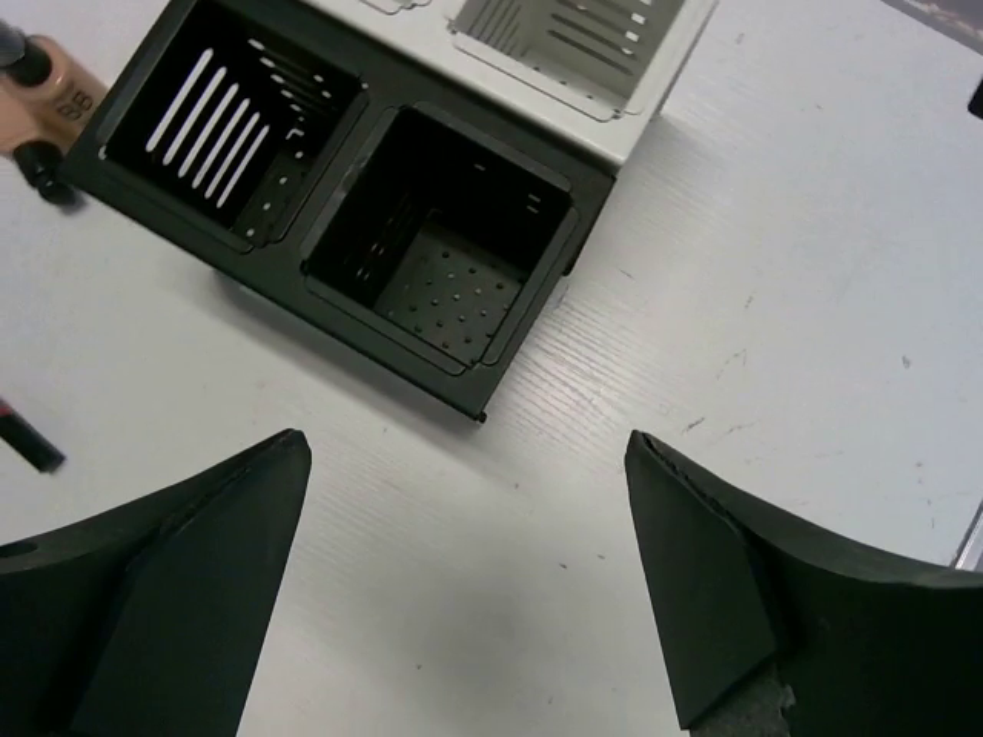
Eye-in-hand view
Camera view: the bottle at [56, 88] left or right of the gripper?
Answer: left
In image terms, is the black cap at [28, 72] left of the end effector? Answer yes or no.
Answer: yes
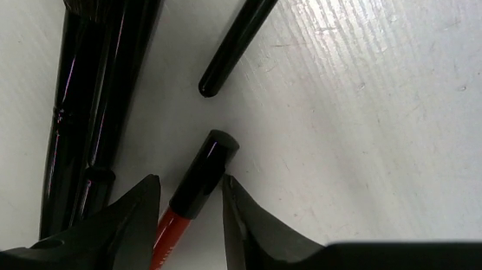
Camera view: the red lip tube at [218, 149] left or right of the gripper?
Answer: right
